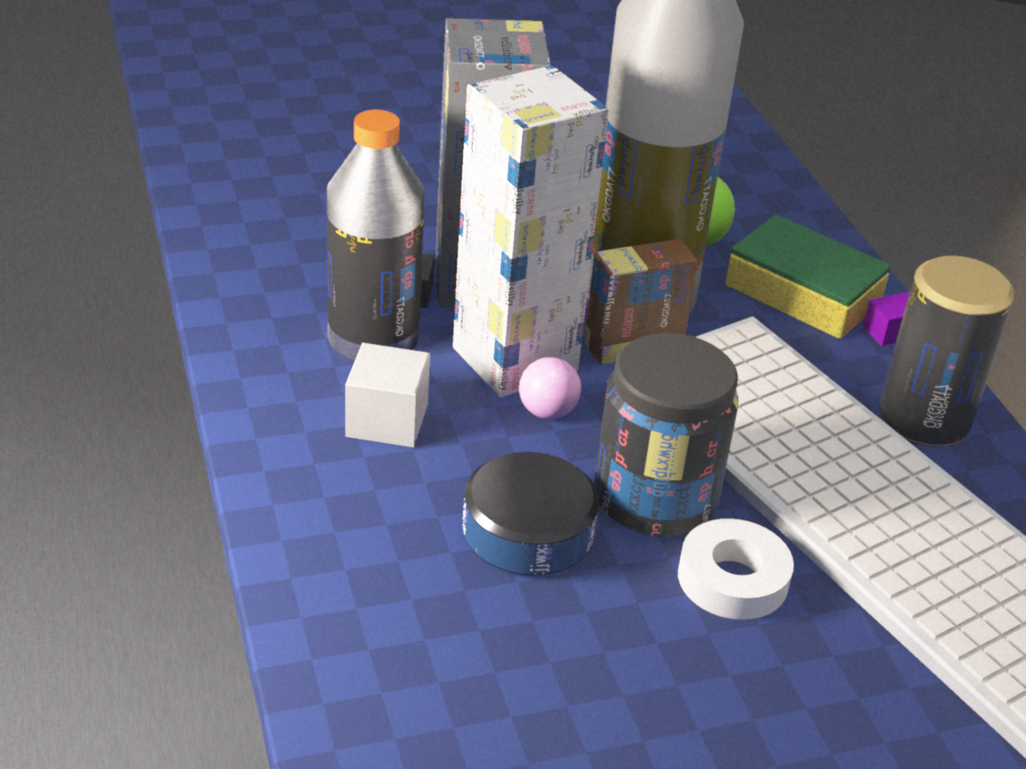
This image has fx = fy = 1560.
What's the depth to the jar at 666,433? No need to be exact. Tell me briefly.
The camera is 943 mm from the jar at 666,433.
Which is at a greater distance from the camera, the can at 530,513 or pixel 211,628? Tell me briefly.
Pixel 211,628 is the more distant one.
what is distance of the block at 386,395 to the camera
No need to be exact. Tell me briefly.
Close to 1030 mm.
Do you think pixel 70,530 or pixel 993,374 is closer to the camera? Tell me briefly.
Pixel 70,530 is nearer.
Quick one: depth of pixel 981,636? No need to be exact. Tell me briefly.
Approximately 930 mm.
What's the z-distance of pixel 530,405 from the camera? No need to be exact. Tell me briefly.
It's roughly 1071 mm from the lens.
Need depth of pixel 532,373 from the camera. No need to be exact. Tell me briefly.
Around 1068 mm.
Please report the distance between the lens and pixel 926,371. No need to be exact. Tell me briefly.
I'd estimate 1055 mm.
